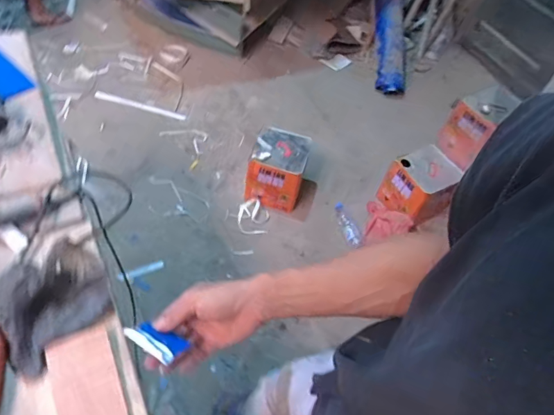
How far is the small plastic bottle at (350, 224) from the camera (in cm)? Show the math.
Edge pixels: (339, 202), (357, 246)
Real size ≈ 21.6 cm
Size in pixels = √((357 - 339)² + (246 - 202)²) = 48 px
Focal length ≈ 420 px
Distance from the camera = focal length · real size / size in pixels = 420 · 21.6 / 48 = 189.0 cm
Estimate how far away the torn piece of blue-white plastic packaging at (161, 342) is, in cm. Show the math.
Edge pixels: (125, 328), (176, 362)
Real size ≈ 7.4 cm
Size in pixels = √((176 - 125)² + (362 - 328)²) = 61 px
Distance from the camera = focal length · real size / size in pixels = 420 · 7.4 / 61 = 51.0 cm
